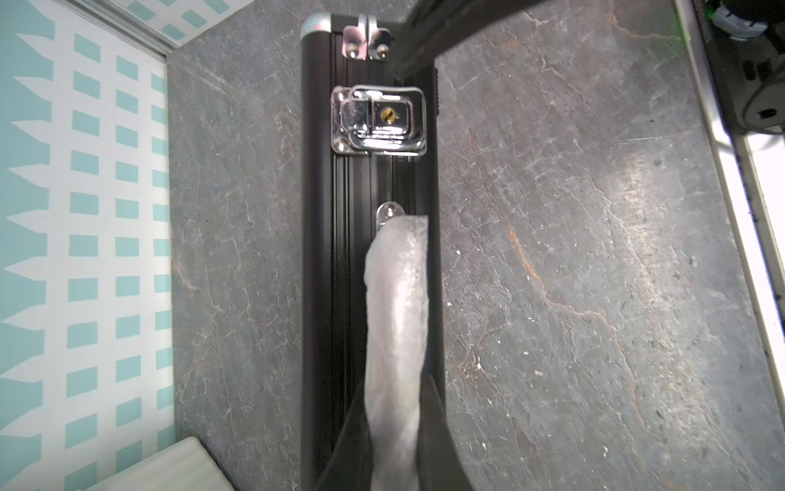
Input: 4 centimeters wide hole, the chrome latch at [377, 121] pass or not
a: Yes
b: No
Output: a
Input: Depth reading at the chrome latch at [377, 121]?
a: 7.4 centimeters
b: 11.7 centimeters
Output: b
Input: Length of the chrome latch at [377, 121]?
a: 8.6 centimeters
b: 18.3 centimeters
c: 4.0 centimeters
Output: c
